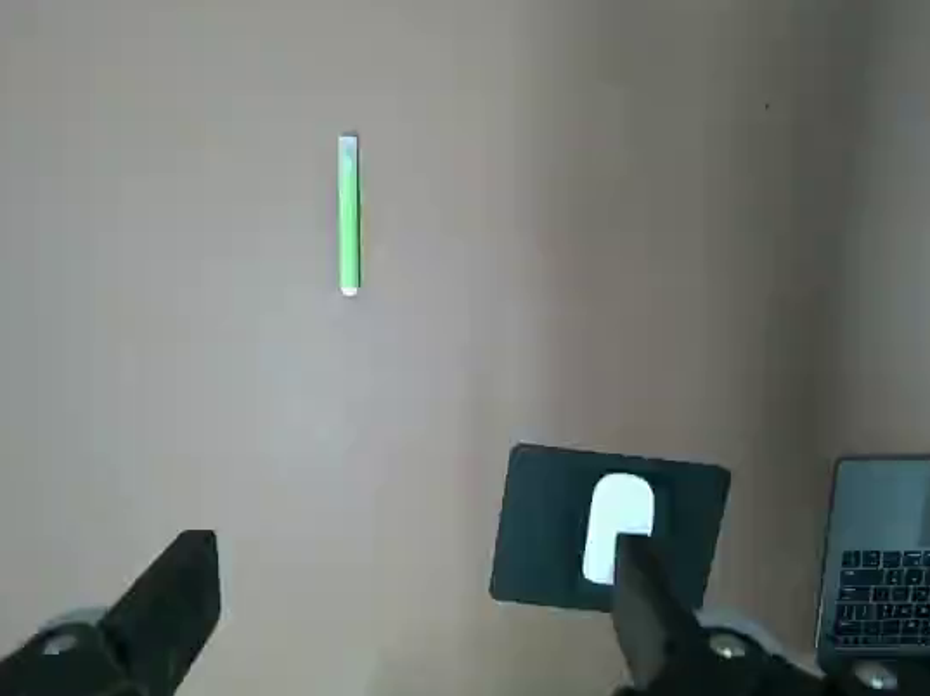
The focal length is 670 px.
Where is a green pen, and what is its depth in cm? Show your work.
Position in the image: (347, 142)
Endpoints: (347, 134), (351, 296)
Size in pixels = sqrt((351 - 347)**2 + (296 - 134)**2) = 162 px
True size ~ 13.6 cm
Depth = focal length * true size / size in pixels = 670 * 13.6 / 162 = 56.2 cm
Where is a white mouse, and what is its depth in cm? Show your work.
Position in the image: (620, 509)
Endpoints: (589, 525), (649, 533)
Size in pixels = sqrt((649 - 589)**2 + (533 - 525)**2) = 61 px
True size ~ 5.6 cm
Depth = focal length * true size / size in pixels = 670 * 5.6 / 61 = 61.5 cm
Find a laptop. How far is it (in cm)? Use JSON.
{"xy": [913, 584], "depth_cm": 63.6}
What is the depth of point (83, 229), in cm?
57.2
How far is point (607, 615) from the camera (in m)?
0.65
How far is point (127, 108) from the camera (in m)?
0.55
